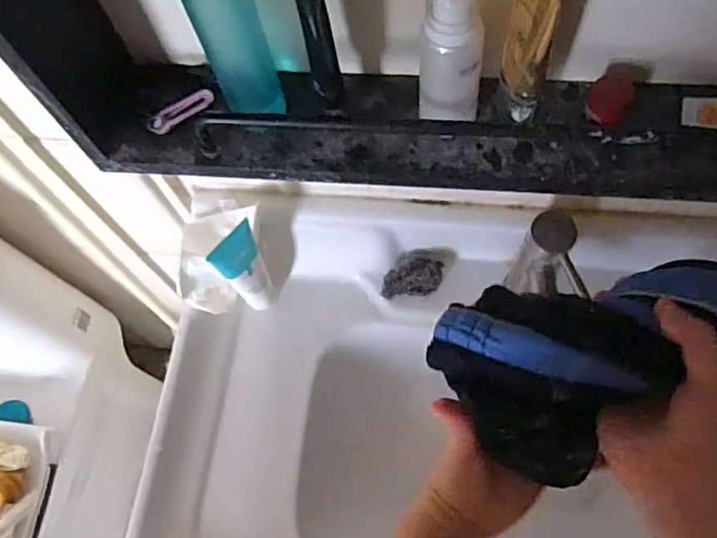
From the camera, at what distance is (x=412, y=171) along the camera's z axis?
46.8cm

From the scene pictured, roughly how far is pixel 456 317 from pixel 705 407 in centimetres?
14.6

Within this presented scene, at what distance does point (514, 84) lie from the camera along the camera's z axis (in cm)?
43.9

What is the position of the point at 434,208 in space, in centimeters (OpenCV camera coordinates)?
(9.1, -7.2, 72.9)

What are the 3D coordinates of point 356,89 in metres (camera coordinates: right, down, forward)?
(-0.002, -0.148, 0.500)

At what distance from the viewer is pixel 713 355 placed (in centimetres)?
32.2

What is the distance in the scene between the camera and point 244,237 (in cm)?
64.6

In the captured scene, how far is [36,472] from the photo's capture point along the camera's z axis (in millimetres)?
996

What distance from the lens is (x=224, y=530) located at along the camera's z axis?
66.3 centimetres

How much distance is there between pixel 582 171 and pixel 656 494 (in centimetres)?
23.5

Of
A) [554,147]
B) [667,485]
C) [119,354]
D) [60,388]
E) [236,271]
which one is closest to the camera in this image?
[667,485]

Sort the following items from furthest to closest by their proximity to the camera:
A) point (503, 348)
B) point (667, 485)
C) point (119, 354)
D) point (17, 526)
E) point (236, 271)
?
point (119, 354), point (17, 526), point (236, 271), point (503, 348), point (667, 485)

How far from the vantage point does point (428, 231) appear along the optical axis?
74.6cm

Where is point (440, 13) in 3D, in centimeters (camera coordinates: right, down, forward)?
(5.2, -16.1, 38.3)

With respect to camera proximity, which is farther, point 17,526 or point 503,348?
point 17,526

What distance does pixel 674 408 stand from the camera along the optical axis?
0.323 metres

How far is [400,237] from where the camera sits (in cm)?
74.8

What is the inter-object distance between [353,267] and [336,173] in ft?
0.936

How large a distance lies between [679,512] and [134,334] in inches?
47.92

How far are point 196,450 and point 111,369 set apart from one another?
22.83 inches

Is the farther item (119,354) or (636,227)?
(119,354)

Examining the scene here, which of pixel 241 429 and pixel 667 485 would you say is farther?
pixel 241 429

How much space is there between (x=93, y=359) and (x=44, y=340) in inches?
4.43
